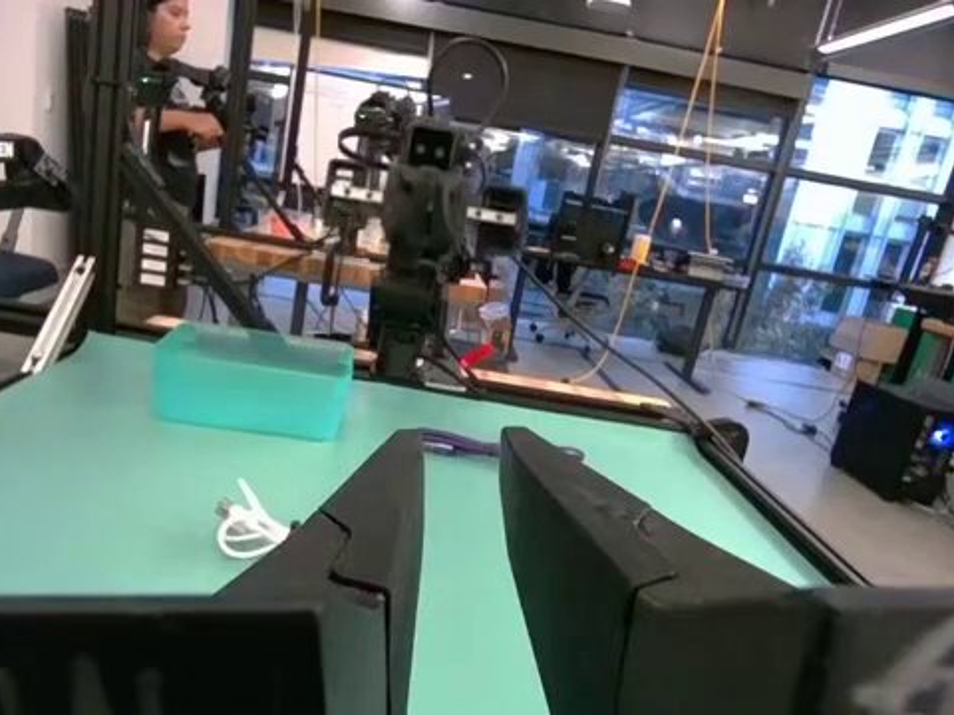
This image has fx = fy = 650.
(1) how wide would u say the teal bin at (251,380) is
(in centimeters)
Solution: 17.5 centimeters
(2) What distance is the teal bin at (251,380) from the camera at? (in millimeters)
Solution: 588 millimeters
